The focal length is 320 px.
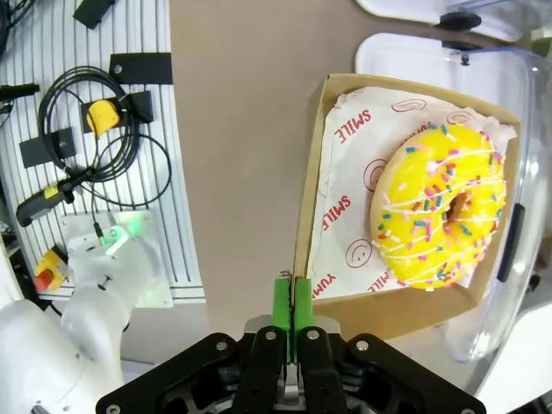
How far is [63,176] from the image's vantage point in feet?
1.83

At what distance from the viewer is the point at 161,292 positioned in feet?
2.20

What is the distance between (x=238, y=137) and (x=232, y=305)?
0.922 feet

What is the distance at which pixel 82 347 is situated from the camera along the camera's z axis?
387 mm

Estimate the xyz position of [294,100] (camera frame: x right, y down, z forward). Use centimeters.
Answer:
(2.5, -14.3, 41.0)

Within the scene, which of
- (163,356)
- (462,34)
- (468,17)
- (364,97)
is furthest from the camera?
(163,356)

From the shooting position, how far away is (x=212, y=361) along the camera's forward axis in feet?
0.30

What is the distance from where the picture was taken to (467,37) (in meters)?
0.36

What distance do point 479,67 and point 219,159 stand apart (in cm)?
41.6

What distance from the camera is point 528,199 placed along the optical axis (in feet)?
0.86

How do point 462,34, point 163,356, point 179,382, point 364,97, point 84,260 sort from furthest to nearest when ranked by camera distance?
point 163,356 → point 84,260 → point 462,34 → point 364,97 → point 179,382

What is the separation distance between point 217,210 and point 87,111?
332 mm

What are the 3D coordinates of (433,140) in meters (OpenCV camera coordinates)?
(0.085, -0.036, 0.156)

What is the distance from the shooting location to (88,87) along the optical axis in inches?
19.88

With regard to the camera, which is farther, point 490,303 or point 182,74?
point 182,74

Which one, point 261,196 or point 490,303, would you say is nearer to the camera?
point 490,303

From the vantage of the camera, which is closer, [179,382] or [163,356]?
[179,382]

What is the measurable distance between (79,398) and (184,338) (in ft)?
4.93

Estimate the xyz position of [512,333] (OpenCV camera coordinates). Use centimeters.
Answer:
(64.1, 34.0, 64.3)

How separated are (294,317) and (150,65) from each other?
1.749 ft

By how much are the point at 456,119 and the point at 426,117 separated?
0.073 feet

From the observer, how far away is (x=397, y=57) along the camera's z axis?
377 mm

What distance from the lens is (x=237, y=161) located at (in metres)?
0.44
